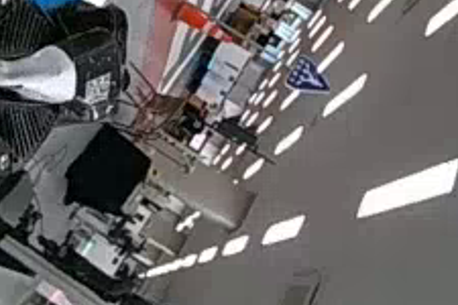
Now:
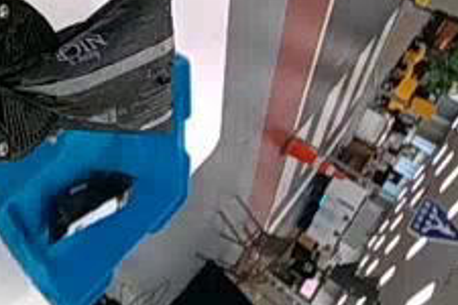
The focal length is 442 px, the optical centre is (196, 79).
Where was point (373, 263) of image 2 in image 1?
[253, 115]
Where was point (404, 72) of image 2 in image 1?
out of view
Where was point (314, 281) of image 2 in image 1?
[202, 135]
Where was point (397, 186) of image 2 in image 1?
[277, 48]
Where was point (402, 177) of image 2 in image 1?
[281, 41]
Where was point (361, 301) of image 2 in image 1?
[242, 147]
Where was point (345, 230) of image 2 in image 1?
[230, 89]
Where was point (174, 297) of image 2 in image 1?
[74, 158]
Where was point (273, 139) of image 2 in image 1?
[165, 4]
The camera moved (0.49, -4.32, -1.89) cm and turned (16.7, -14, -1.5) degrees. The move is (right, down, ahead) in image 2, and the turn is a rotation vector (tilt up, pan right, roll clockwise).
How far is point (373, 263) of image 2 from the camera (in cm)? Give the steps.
Same point in image 1: (253, 115)
Lens distortion: small
Corrected for the turn = (253, 115) rotated by (-16.7, 14, 1.5) degrees = (375, 263)
Parallax in x = 375 - 373 = 2 px, too small to triangulate
Depth by eye ~ 823.6 cm
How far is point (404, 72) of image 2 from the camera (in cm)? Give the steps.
Same point in image 1: out of view, so can't triangulate
Depth by eye ~ 959.0 cm
